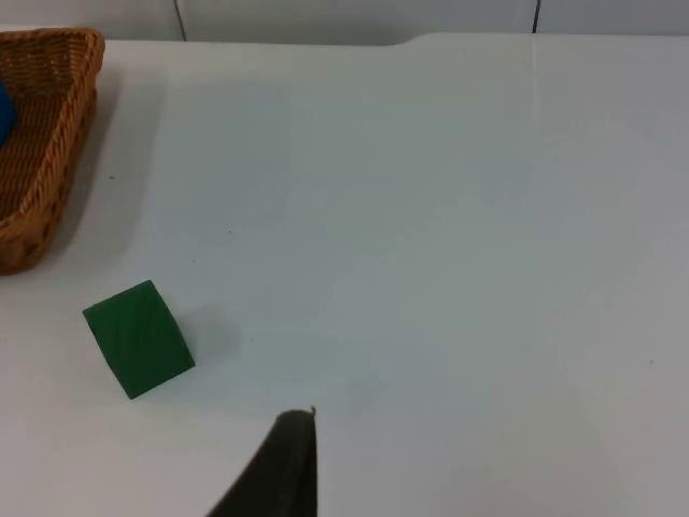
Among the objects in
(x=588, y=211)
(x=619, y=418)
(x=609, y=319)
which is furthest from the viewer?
(x=588, y=211)

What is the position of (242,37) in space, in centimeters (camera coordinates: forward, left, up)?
(76.8, 11.7, 27.9)

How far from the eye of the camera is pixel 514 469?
15.94 inches

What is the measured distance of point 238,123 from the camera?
64.4 centimetres

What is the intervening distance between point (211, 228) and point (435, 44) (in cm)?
33.8

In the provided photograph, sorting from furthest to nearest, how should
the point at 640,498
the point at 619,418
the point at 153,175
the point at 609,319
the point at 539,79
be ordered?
the point at 539,79 → the point at 153,175 → the point at 609,319 → the point at 619,418 → the point at 640,498

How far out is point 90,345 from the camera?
48.4 cm

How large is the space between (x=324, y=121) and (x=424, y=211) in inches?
6.15

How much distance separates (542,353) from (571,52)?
0.382 m

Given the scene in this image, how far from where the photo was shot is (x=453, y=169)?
0.584 metres

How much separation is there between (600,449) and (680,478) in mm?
47

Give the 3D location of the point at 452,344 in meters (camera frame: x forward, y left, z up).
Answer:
(0.465, -0.078, -0.048)

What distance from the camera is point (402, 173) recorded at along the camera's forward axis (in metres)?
0.583

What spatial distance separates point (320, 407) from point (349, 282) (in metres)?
0.109

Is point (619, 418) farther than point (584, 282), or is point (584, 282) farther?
point (584, 282)

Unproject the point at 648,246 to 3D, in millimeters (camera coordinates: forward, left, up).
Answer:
(513, -236, 24)

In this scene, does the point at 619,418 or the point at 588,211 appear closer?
the point at 619,418

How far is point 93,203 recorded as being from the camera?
0.582 m

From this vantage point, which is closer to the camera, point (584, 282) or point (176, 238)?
point (584, 282)

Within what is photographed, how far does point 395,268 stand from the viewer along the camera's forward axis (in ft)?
1.684

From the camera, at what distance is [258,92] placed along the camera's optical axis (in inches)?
26.62

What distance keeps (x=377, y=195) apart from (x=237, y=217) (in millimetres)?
122

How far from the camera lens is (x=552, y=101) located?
0.636 meters
